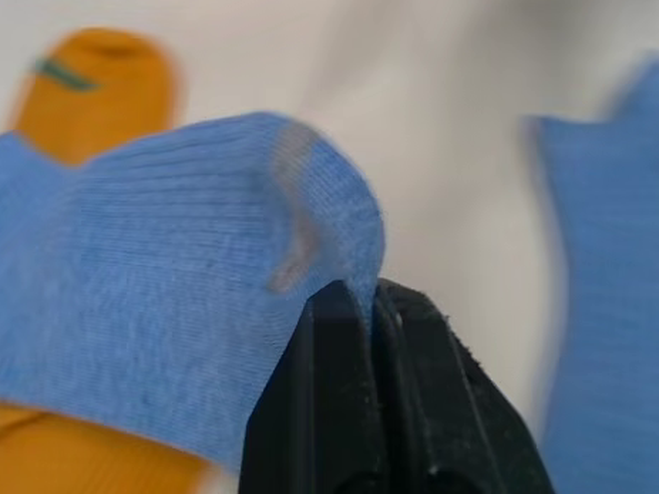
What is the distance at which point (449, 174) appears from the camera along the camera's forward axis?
0.204m

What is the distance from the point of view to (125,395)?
0.156m

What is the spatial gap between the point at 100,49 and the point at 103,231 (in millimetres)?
151

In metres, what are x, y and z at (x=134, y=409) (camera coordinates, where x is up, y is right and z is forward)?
(-0.045, -0.054, 0.155)

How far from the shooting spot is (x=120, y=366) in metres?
0.158

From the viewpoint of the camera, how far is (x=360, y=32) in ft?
0.909

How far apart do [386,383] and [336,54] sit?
0.737 feet

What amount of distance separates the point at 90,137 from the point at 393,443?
0.228 m

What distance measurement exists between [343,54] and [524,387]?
0.178 metres

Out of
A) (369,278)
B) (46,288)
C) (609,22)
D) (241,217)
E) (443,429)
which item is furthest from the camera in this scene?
(609,22)

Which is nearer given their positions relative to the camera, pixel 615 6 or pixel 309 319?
pixel 309 319

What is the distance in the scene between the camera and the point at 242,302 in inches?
5.62

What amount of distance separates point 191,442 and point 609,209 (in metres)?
0.140

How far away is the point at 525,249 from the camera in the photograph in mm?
180

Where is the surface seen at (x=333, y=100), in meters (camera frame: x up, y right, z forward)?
(0.064, 0.002, 0.247)

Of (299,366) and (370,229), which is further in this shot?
(370,229)

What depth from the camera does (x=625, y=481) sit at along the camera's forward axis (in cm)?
13.2

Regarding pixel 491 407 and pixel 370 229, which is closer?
pixel 491 407

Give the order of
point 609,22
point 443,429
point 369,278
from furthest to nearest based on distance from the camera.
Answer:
1. point 609,22
2. point 369,278
3. point 443,429

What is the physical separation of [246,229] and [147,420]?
60mm

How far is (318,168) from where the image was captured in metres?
0.104

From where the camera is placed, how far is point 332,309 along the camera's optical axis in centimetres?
7.9

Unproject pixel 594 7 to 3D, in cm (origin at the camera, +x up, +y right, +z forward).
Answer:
(10.7, 11.8, 25.4)
